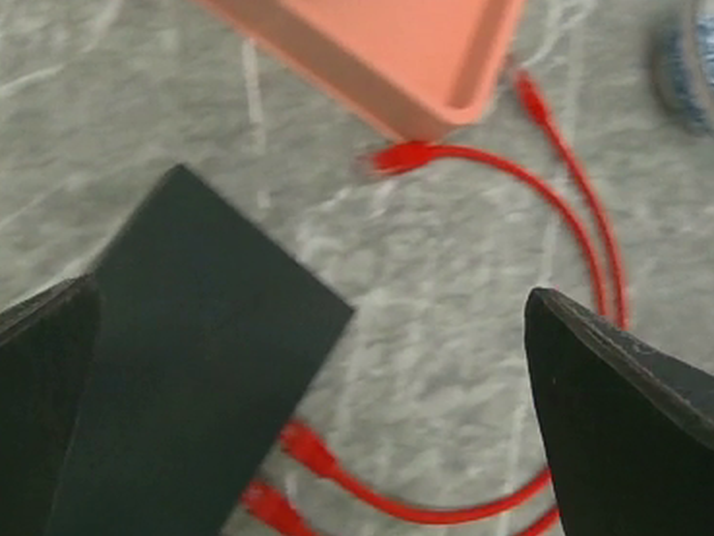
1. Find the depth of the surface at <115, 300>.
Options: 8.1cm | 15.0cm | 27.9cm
27.9cm
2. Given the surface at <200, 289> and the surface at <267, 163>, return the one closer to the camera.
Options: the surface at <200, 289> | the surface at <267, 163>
the surface at <200, 289>
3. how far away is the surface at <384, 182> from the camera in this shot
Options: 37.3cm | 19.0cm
37.3cm
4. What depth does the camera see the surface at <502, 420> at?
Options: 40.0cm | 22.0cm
40.0cm
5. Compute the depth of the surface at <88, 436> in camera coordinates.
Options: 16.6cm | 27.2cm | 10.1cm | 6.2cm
27.2cm
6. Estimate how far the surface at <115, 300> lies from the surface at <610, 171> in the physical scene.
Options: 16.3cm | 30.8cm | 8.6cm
30.8cm
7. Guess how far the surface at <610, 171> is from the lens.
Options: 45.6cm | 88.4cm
45.6cm
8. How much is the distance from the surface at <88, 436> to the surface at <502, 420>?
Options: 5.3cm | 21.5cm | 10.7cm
21.5cm
